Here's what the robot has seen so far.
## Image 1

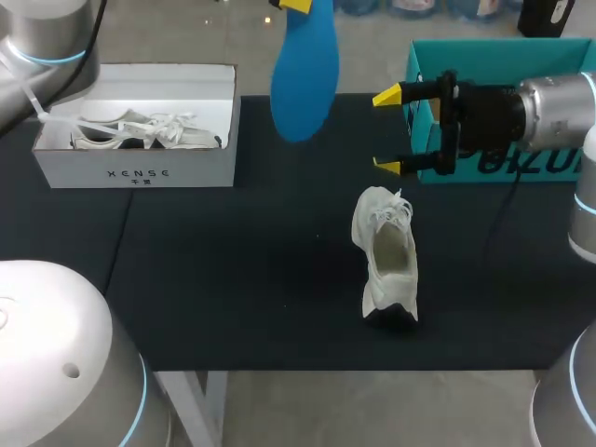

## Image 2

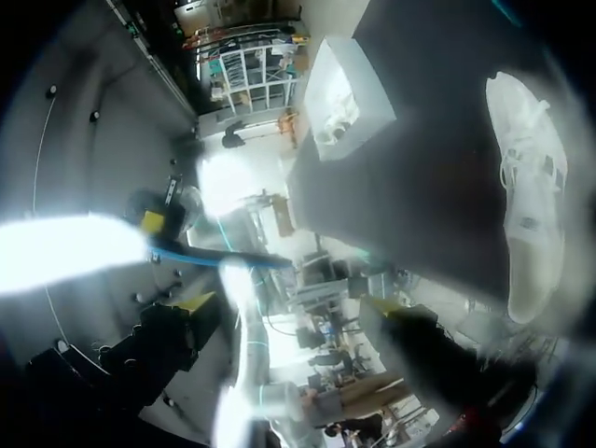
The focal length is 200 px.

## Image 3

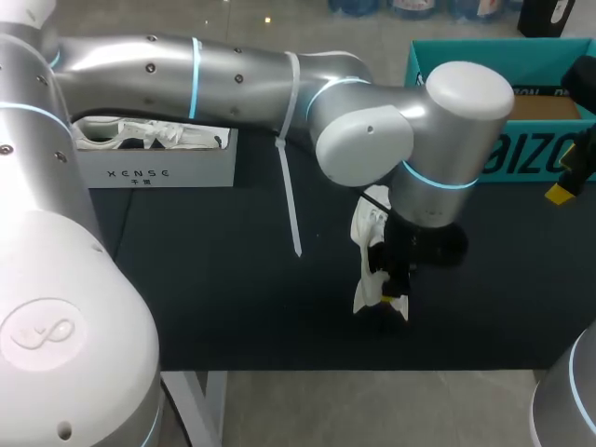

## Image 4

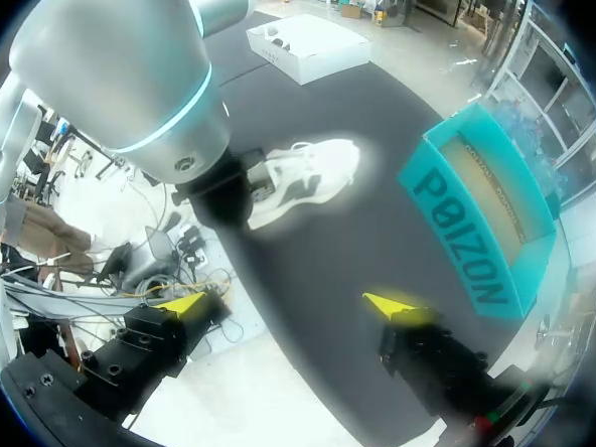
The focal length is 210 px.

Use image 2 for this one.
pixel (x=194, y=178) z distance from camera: 4.45 meters.
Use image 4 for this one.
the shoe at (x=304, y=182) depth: 0.38 meters.
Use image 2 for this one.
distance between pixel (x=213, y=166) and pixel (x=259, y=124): 1.61 meters.
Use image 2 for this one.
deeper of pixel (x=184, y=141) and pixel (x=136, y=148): Pixel (x=184, y=141).
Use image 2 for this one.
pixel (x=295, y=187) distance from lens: 2.17 meters.
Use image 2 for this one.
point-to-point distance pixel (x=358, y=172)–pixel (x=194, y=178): 4.85 meters.
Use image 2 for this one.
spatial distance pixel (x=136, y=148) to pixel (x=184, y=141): 2.22 meters.
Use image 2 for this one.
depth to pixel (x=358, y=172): 0.65 meters.
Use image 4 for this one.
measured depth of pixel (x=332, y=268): 0.40 meters.
